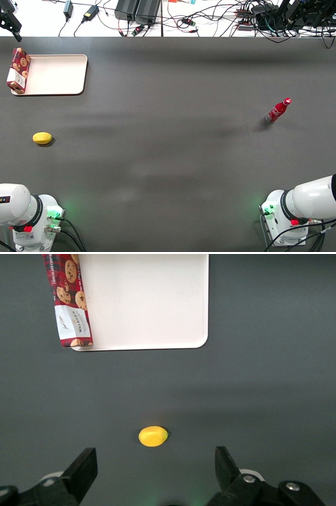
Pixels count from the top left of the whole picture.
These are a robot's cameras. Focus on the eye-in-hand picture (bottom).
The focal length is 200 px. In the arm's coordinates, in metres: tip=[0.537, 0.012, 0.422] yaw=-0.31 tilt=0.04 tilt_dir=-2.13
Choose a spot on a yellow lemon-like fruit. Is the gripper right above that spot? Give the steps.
Yellow lemon-like fruit: at (153, 436)
Spot straight below the gripper: (165, 371)
Error right in the picture ≈ -0.037 m
Error up in the picture ≈ -0.181 m
Picture right, in the arm's axes = (cos(yaw), sin(yaw)) = (cos(-0.31), sin(-0.31)) = (0.952, -0.305)
Picture up, in the arm's axes = (-sin(yaw), cos(yaw)) = (0.305, 0.952)
Move = error right · picture right + error up · picture up = -0.037 · (0.952, -0.305) + (-0.181) · (0.305, 0.952) = (-0.090, -0.161) m
Goal = tip + move = (0.537, 0.012) + (-0.090, -0.161) = (0.447, -0.149) m
Length of the move = √((-0.090)² + (-0.161)²) = 0.184 m
Lined up (within 0.02 m)? 0.184 ≥ 0.02, so no
